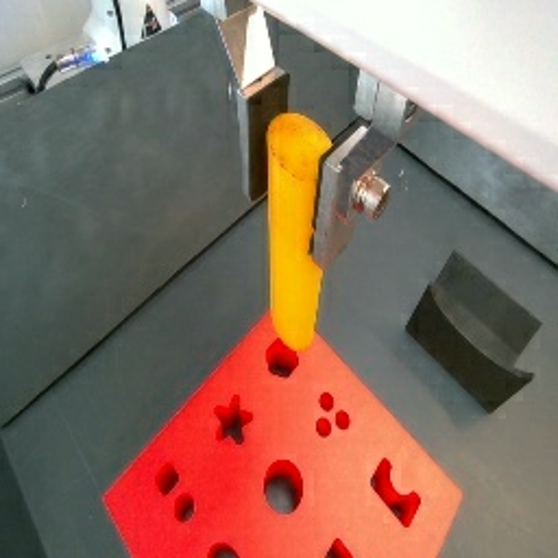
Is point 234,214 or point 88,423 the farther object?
point 234,214

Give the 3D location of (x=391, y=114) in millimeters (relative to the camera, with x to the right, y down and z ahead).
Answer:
(37, -39, 105)

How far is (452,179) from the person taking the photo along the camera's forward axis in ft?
1.797

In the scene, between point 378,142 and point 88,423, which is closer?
point 378,142

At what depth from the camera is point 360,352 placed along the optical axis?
42.4cm

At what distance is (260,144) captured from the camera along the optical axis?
15.1cm

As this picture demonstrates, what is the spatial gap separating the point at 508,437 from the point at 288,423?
0.261 meters

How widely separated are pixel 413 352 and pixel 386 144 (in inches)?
14.15

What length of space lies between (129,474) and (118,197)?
0.234 m

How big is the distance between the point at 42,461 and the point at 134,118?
0.298 metres

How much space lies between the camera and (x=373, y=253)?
492mm

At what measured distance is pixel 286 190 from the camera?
0.451ft

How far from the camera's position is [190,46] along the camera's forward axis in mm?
426

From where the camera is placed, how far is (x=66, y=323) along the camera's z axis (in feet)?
1.256

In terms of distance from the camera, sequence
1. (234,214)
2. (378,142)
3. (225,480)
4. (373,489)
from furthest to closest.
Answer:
1. (234,214)
2. (373,489)
3. (225,480)
4. (378,142)

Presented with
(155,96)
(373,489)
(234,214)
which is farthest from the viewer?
(234,214)

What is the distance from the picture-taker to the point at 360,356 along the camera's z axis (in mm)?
422

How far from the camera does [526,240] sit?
50.2 centimetres

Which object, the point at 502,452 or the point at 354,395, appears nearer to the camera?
the point at 354,395

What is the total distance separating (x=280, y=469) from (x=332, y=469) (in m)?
0.052

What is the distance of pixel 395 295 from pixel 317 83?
0.286m

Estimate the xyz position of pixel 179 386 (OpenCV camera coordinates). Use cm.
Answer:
(-10.6, 9.1, 39.0)

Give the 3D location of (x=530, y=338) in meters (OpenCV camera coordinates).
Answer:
(0.314, 0.052, 0.410)
